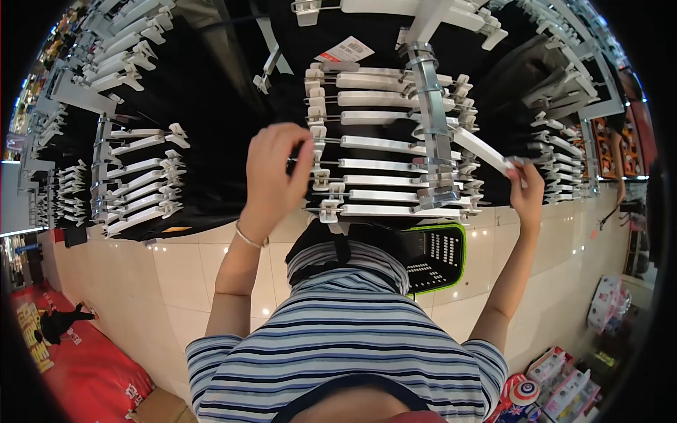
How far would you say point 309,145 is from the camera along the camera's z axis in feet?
0.777

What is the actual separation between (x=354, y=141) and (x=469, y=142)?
0.168 meters

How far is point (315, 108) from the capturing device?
293mm

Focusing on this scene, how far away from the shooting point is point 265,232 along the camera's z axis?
0.256m

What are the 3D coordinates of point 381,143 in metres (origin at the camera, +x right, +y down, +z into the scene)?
(0.067, -0.096, 0.288)

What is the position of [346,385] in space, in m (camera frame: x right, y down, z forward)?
(0.012, 0.161, 0.154)

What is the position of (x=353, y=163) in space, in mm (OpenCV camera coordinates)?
(27, -64, 280)

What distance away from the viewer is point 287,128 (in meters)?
0.223

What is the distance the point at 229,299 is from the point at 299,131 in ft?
0.922

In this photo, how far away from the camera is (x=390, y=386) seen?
0.494 ft

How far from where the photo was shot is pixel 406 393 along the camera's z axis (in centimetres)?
14.2

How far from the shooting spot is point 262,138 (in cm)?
22.3

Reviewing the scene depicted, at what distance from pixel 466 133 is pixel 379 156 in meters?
0.148

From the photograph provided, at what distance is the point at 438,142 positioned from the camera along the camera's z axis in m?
0.201

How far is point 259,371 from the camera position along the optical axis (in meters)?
0.168
